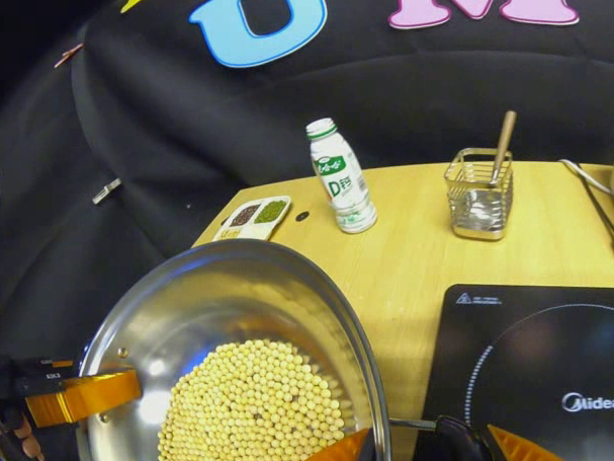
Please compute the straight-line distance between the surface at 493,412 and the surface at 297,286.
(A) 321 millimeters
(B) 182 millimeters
(B) 182 millimeters
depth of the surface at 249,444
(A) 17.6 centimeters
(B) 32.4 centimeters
(A) 17.6 centimeters
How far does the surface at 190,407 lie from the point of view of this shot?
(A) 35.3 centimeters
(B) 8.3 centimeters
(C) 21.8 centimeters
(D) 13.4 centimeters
(C) 21.8 centimeters
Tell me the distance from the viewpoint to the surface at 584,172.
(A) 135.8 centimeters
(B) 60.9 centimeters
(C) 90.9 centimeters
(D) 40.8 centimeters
(D) 40.8 centimeters
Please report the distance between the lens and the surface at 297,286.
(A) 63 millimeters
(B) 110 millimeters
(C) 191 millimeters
(C) 191 millimeters
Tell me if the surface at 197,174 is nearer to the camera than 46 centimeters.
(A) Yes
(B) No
(B) No
